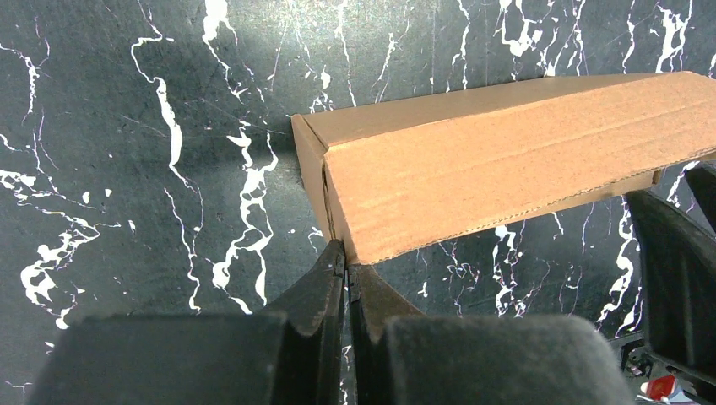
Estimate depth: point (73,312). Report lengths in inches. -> Roughly 9.2 in.
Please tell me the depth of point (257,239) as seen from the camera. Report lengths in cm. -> Estimated at 24.7 cm.
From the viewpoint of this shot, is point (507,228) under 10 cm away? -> No.
